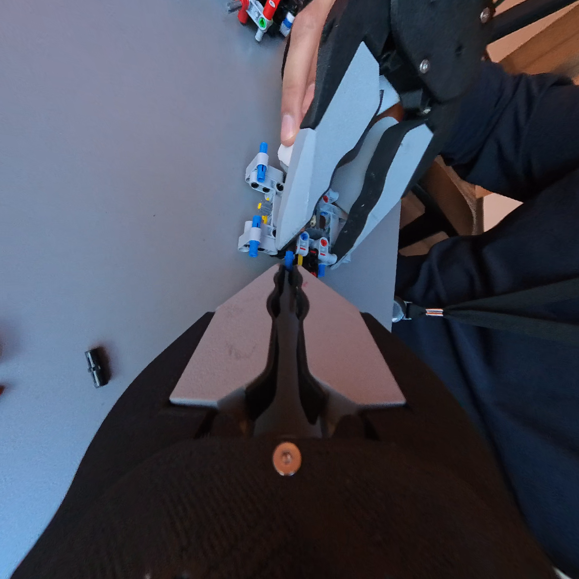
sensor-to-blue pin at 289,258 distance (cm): 15
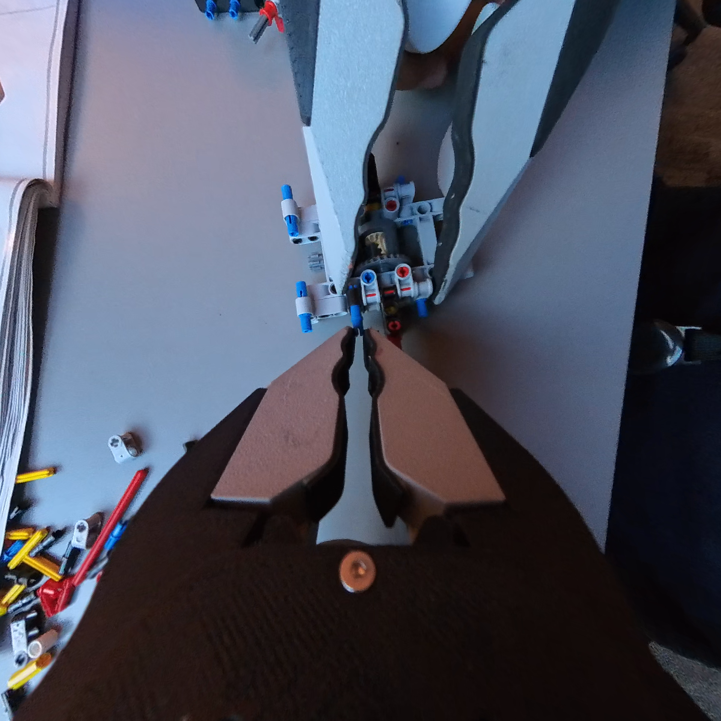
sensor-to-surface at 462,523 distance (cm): 6
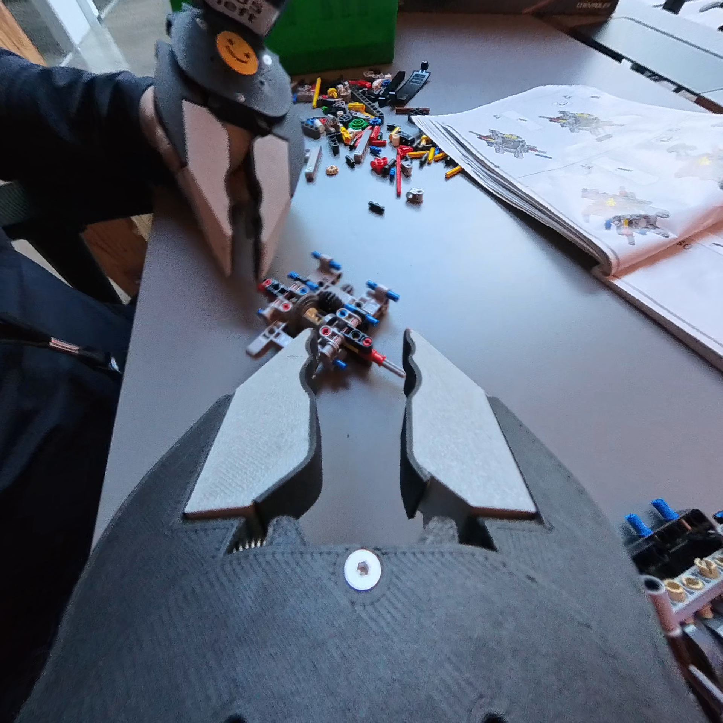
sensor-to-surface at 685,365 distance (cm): 18
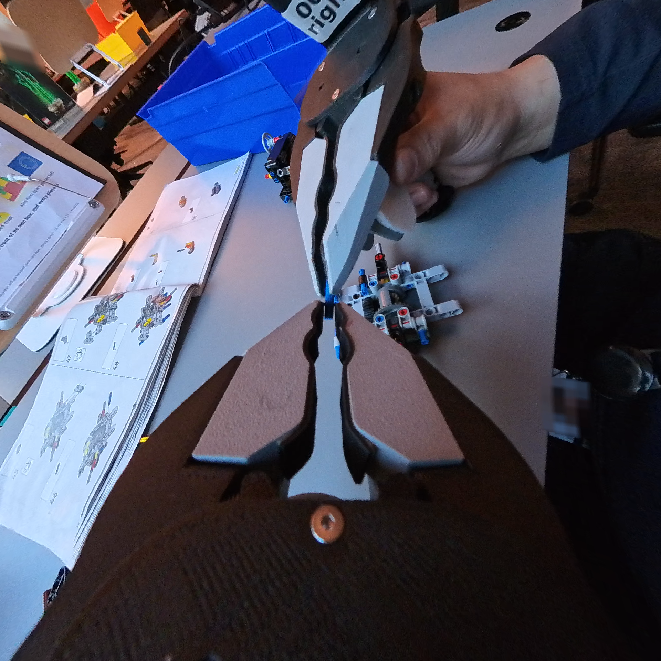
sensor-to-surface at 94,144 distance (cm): 148
